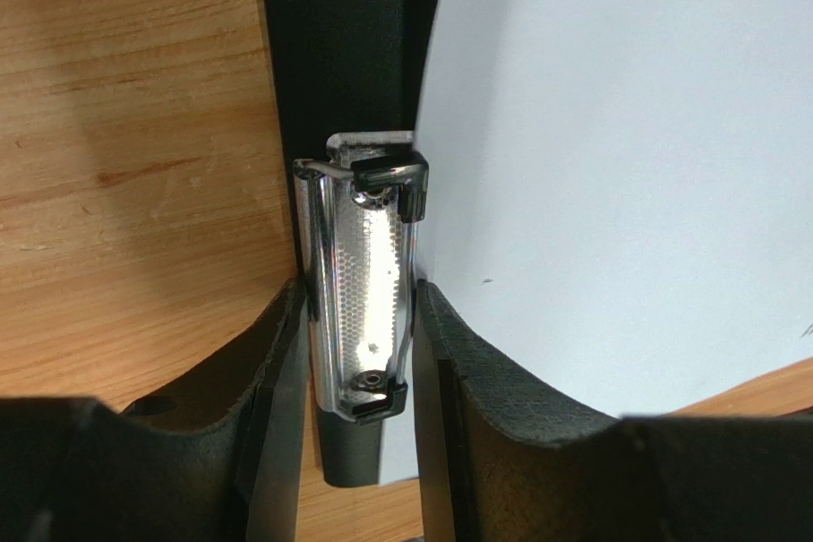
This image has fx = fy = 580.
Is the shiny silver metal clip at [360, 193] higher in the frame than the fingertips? yes
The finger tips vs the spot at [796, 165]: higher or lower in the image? lower
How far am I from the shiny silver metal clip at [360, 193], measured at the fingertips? 0.033 metres
